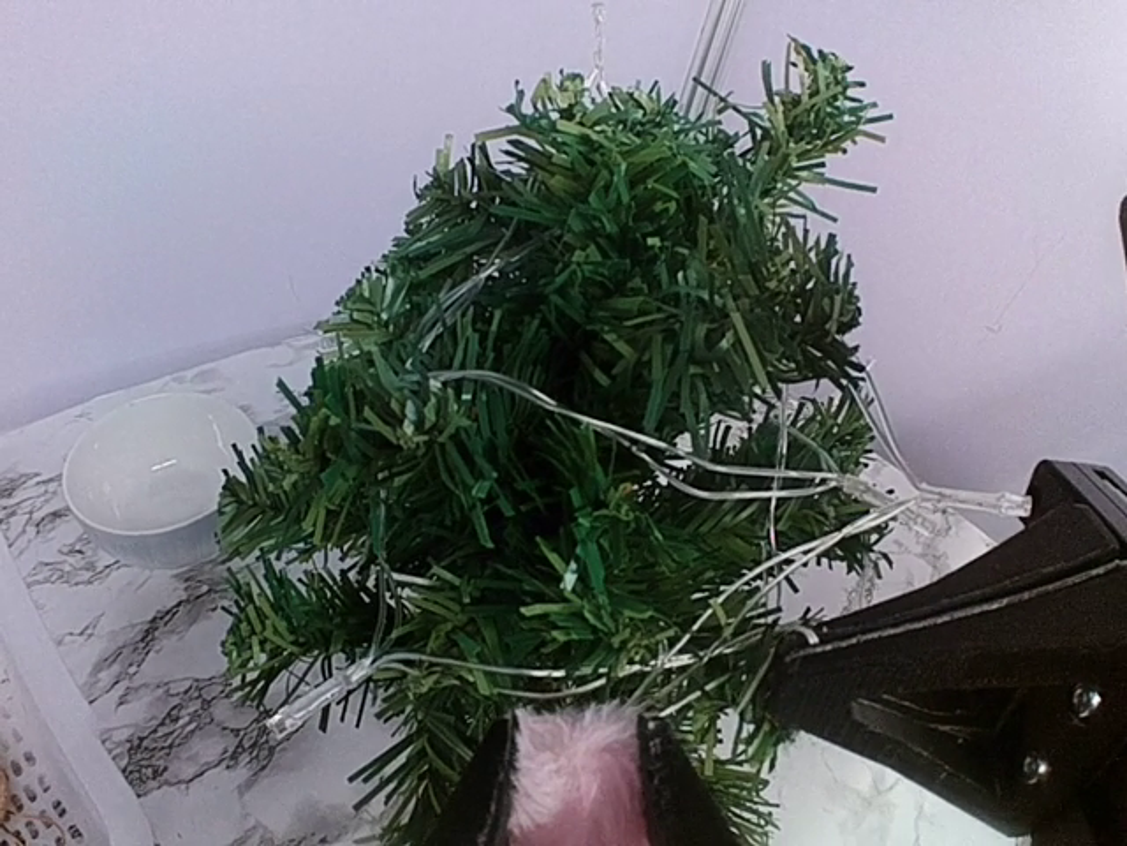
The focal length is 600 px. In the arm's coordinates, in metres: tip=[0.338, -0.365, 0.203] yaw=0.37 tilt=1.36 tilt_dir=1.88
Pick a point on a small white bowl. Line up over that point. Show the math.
Small white bowl: pixel (143, 474)
Going straight down, the gripper lands at: (580, 744)
Gap right in the image ≈ -0.232 m
Gap up in the image ≈ 0.182 m
Image right, in the arm's axes = (cos(yaw), sin(yaw)) = (cos(0.37), sin(0.37)) = (0.932, 0.362)
Image up, in the arm's axes = (-sin(yaw), cos(yaw)) = (-0.362, 0.932)
Move = gap right × image right + gap up × image up = -0.232 × (0.932, 0.362) + 0.182 × (-0.362, 0.932) = (-0.282, 0.086) m
Goal = tip + move = (0.338, -0.365) + (-0.282, 0.086) = (0.056, -0.279) m
Length of the move = √((-0.282)² + 0.086²) = 0.295 m
Lined up to begin with (within 0.02 m)? 0.295 ≥ 0.02, so no
